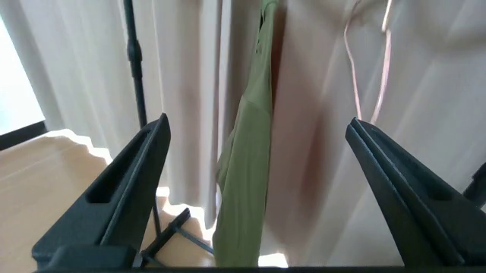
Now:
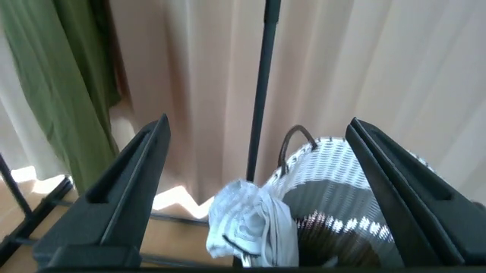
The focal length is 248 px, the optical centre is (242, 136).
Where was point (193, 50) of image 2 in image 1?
[337, 156]
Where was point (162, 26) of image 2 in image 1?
[316, 135]
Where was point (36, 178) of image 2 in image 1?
[168, 199]
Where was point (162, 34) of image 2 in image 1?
[314, 140]
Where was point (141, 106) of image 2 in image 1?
[272, 185]
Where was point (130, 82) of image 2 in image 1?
[272, 166]
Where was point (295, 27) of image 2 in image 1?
[457, 168]
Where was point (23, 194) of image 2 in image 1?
[157, 213]
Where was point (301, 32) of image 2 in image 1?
[464, 174]
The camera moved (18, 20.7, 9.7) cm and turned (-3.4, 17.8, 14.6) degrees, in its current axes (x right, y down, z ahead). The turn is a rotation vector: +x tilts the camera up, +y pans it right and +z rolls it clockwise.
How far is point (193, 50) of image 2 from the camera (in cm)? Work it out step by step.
Match in image 1: (337, 156)
Lens distortion: small
With the camera's turn undone = (337, 156) rotated by (3.4, -17.8, -14.6) degrees = (256, 127)
Disparity in y = 127 − 50 = 77 px
Pixels from centre = 127 − 136 = -9 px
Depth = (focal length × move down − pixels from centre × move ahead) ÷ disparity = (248 × 20.7 − (-9) × 9.7) ÷ 77 = (5133.6 − (-87.3)) ÷ 77 = 5220.9 ÷ 77 = 67.8 cm
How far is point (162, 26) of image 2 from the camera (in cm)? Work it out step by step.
Match in image 1: (316, 135)
Lens distortion: small
With the camera's turn undone = (316, 135) rotated by (3.4, -17.8, -14.6) degrees = (233, 112)
Disparity in y = 112 − 26 = 86 px
Pixels from centre = 112 − 136 = -24 px
Depth = (focal length × move down − pixels from centre × move ahead) ÷ disparity = (248 × 20.7 − (-24) × 9.7) ÷ 86 = (5133.6 − (-232.8)) ÷ 86 = 5366.4 ÷ 86 = 62.4 cm
